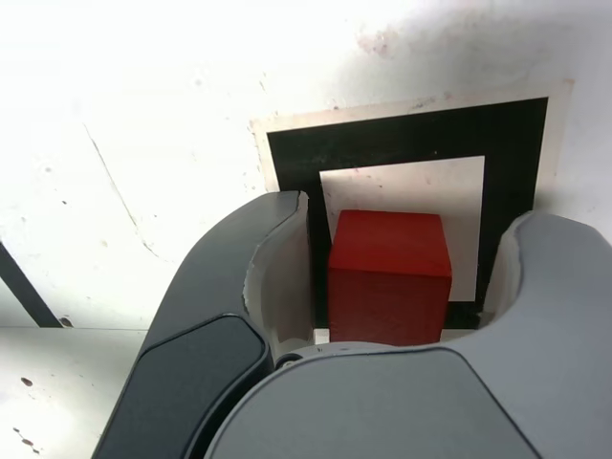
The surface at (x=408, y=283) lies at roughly 12.2 cm from the camera.
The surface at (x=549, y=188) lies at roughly 13.7 cm from the camera.
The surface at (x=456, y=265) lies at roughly 16.2 cm from the camera.
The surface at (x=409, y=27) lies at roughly 11.8 cm from the camera.
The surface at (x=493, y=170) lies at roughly 13.7 cm from the camera.
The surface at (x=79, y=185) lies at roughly 17.7 cm from the camera.
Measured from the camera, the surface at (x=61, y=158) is 17.0 cm away.
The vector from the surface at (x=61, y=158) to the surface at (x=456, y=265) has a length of 18.4 cm.
